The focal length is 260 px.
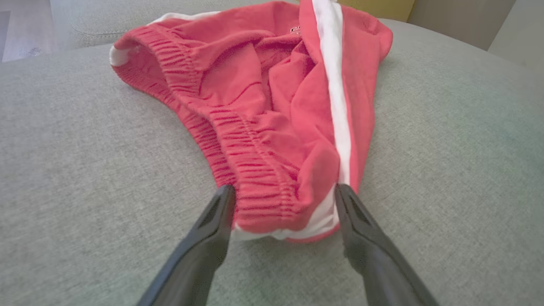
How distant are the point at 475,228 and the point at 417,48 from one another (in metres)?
0.305

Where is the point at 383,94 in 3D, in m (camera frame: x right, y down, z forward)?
(0.099, -0.052, 0.225)

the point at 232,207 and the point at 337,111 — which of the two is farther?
the point at 337,111

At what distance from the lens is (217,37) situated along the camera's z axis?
8.33 inches

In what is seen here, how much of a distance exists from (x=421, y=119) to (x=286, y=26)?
0.167m

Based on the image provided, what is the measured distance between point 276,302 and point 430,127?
0.178 meters

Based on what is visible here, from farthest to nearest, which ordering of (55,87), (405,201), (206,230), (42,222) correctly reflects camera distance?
(55,87) > (405,201) > (42,222) > (206,230)

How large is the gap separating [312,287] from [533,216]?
6.54 inches

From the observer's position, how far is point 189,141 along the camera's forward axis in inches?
6.16

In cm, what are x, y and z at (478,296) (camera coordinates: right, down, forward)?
(10.0, 6.9, 11.0)

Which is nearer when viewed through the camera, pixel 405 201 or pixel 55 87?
pixel 405 201

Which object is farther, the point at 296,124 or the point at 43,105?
the point at 43,105

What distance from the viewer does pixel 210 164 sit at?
0.452 feet

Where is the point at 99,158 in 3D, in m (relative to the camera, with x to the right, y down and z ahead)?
(-0.094, 0.003, 0.141)

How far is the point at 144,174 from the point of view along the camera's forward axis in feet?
0.444

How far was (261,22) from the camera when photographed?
0.253 meters

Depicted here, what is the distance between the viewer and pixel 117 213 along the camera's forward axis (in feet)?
0.386

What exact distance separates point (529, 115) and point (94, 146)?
15.33 inches

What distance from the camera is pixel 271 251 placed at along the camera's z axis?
0.112 meters

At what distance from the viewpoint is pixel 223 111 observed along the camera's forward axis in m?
0.133

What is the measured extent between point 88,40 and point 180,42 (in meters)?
0.389

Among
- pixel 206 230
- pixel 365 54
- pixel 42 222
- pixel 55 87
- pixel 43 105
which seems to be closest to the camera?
pixel 206 230

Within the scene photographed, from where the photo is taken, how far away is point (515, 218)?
0.486 ft
